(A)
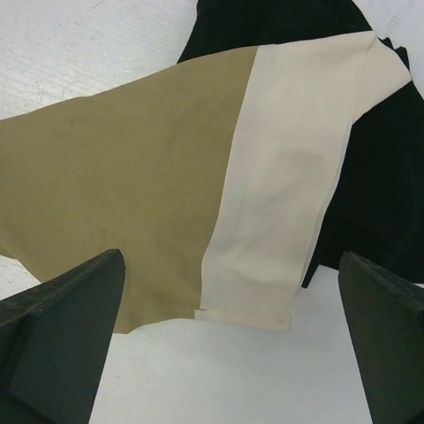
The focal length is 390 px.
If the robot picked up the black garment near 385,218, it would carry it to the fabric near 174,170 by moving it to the left in the frame.
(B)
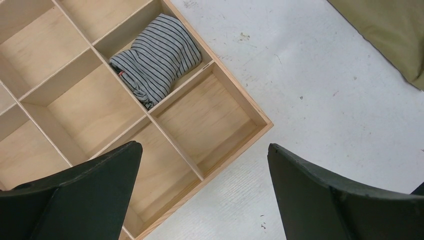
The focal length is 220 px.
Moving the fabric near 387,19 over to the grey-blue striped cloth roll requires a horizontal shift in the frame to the left.
